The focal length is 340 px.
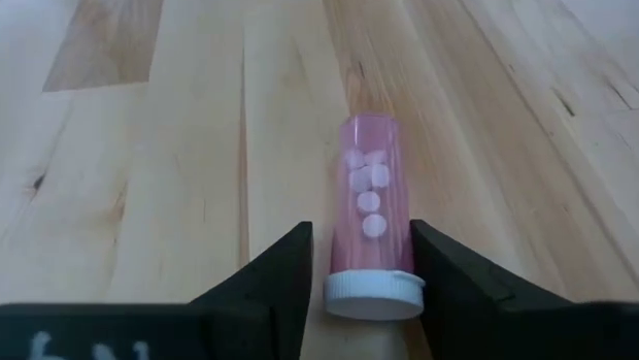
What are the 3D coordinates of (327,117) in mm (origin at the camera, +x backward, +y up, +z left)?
(-126, 24, -3)

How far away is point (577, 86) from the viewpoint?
13.2cm

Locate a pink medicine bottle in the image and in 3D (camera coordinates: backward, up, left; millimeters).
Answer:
[373,200], at (-103, -6, -17)

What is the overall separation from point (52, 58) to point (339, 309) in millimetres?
156

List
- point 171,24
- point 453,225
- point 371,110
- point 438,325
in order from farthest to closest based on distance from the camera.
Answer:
point 171,24 → point 371,110 → point 453,225 → point 438,325

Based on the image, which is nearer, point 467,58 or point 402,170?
point 402,170

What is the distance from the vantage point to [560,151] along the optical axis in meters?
0.12

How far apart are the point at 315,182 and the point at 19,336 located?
0.09m

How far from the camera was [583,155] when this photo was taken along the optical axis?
0.383 ft

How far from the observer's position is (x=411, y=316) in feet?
0.30

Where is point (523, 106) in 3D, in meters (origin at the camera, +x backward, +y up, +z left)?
(-0.127, 0.028, -0.079)

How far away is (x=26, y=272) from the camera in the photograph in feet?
0.33

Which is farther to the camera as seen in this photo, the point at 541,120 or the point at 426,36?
the point at 426,36

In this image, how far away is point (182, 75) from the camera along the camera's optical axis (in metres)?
0.14

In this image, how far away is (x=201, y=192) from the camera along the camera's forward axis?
0.11 metres

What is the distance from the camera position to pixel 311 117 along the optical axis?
126mm

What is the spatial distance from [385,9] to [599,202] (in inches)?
4.55

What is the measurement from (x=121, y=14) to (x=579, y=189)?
202 mm
